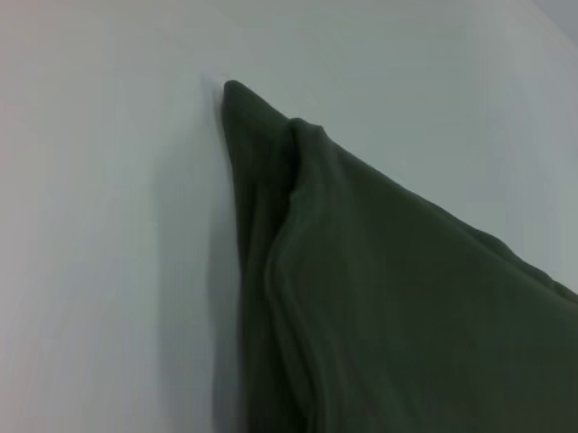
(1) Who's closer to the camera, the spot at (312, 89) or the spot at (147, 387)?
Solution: the spot at (147, 387)
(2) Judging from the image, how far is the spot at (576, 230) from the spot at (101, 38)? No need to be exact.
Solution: 39 cm
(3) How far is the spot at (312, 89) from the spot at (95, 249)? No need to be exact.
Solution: 19 cm
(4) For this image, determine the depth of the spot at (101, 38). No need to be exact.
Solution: 28 cm
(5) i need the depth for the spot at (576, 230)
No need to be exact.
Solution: 55 cm
